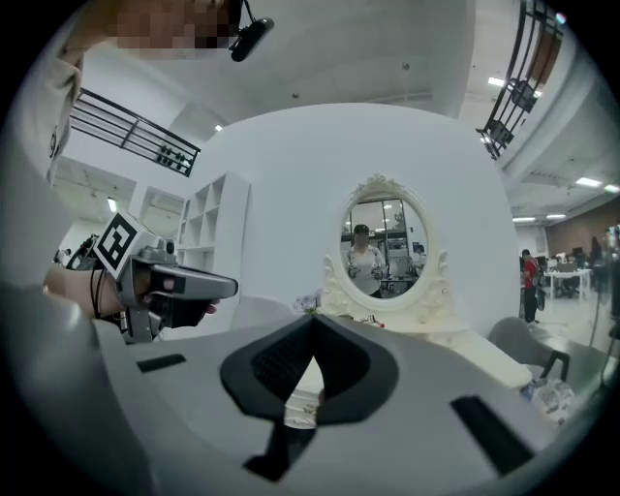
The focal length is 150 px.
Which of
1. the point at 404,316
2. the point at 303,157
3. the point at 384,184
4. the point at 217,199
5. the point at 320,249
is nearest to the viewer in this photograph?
the point at 404,316

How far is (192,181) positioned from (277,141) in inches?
89.83

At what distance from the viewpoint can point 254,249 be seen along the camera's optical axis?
115.2 centimetres

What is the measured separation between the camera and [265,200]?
46.49 inches

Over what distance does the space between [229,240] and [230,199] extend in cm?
35.4

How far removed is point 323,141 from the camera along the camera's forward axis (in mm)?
1005

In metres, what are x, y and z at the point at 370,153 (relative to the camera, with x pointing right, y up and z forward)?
(0.367, 0.575, 0.816)

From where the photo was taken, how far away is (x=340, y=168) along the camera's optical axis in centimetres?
89.8

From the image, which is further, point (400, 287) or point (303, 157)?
point (303, 157)

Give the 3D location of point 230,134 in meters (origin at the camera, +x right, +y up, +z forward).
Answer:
(-1.411, 1.859, 1.949)

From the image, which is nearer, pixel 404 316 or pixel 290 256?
pixel 404 316

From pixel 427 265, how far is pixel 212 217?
5.452 feet

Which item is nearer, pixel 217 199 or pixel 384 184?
pixel 384 184

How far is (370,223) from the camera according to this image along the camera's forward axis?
77.6 cm

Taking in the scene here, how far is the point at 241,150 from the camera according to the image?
1.567 meters

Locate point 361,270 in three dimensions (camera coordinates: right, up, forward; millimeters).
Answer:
(260, -146, 751)

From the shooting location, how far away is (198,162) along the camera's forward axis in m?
2.459

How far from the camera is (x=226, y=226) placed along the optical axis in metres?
1.076

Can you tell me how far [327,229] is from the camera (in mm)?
879

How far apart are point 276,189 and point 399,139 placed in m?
0.971

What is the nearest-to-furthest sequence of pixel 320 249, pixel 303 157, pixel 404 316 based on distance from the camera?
pixel 404 316 → pixel 320 249 → pixel 303 157

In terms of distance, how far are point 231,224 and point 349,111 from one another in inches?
54.03

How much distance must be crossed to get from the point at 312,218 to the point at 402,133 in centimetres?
84.4
